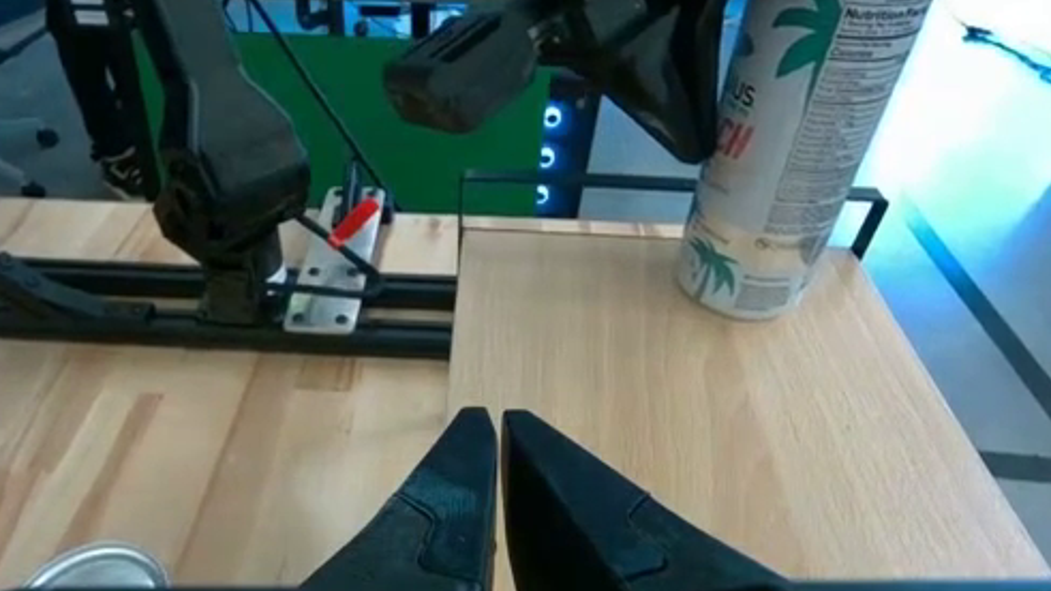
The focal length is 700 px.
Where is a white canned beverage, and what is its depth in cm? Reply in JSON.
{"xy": [840, 1], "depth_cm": 21.8}
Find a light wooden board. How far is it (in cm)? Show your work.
Location: (778, 420)
Endpoints: (450, 386), (958, 425)
Size in pixels = √((958 - 450)² + (425 - 386)²) = 509 px
Physical size ≈ 19.4 cm
Distance from the camera = focal length × physical size / size in pixels = 700 × 19.4 / 509 = 26.7 cm
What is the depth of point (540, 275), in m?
0.334
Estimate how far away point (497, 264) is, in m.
0.340
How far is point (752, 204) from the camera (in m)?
0.271
